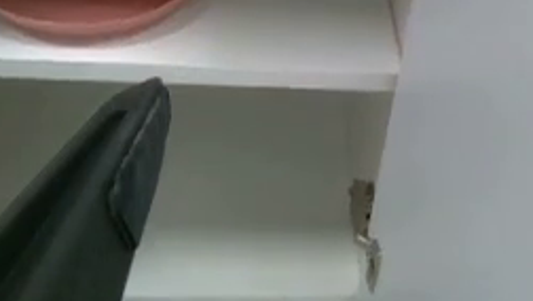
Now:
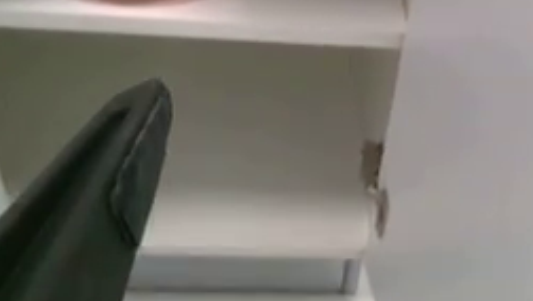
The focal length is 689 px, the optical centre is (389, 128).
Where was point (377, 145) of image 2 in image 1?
[367, 185]
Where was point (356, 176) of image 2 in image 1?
[344, 221]
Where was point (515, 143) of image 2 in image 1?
out of view
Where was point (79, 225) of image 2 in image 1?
on the gripper
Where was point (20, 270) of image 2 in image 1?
on the gripper
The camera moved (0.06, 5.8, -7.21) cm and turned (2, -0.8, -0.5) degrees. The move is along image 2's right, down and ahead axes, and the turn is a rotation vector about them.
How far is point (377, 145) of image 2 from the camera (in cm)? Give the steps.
Match in image 1: (367, 185)
Lens distortion: small
With the camera's turn undone = (367, 185) rotated by (-2, 0.8, 0.5) degrees = (376, 209)
Disparity in y = 209 - 145 = 64 px
Pixels from centre = 209 - 128 = 81 px
Depth = (focal length * move down - pixels from centre * move ahead) / disparity = (689 * 5.8 - 81 * (-7.21)) / 64 = (3996.2 - (-584.01)) / 64 = 4580.21 / 64 = 71.6 cm
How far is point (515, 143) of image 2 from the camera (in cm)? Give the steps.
Match in image 1: out of view, so can't triangulate
Depth: about 39.1 cm
